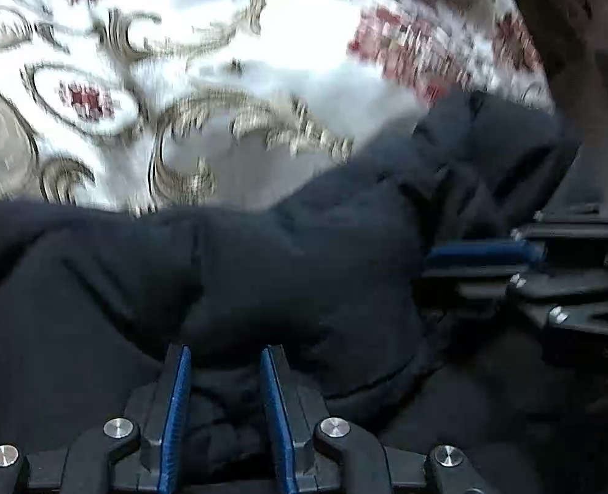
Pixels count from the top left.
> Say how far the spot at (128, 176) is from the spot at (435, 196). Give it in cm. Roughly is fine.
~15 centimeters
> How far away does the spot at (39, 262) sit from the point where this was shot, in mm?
It's roughly 98 millimeters from the lens.
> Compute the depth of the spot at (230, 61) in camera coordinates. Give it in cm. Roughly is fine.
20 centimeters.
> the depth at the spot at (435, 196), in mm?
Looks like 162 millimeters.
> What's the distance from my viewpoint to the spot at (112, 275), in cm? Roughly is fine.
11 centimeters, roughly.
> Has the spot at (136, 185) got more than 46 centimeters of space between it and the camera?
No.
